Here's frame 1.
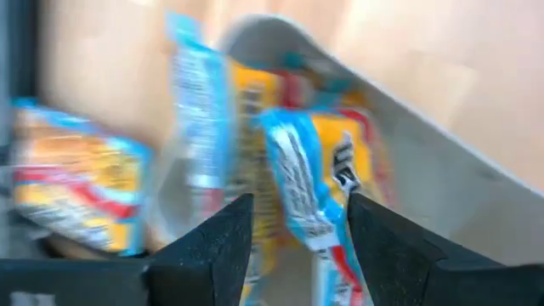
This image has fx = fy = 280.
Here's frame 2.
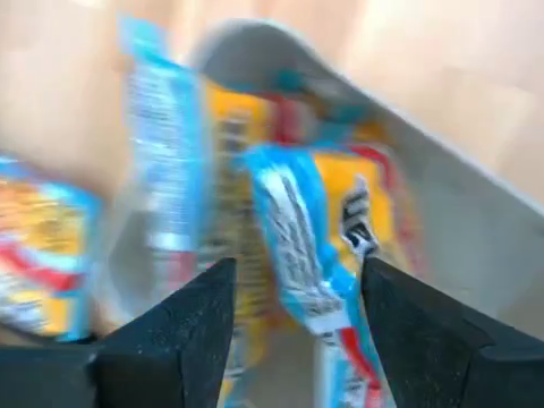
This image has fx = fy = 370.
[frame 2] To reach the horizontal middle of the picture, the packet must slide right.
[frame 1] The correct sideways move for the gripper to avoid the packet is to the right.
